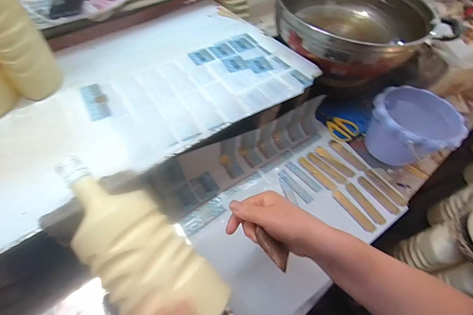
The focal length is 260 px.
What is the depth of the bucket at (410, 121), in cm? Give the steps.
Endpoints: (366, 132), (468, 132)
True size ≈ 21.3 cm
Size in pixels = 468 - 366 = 102 px
Depth = focal length × true size / size in pixels = 260 × 21.3 / 102 = 54.3 cm
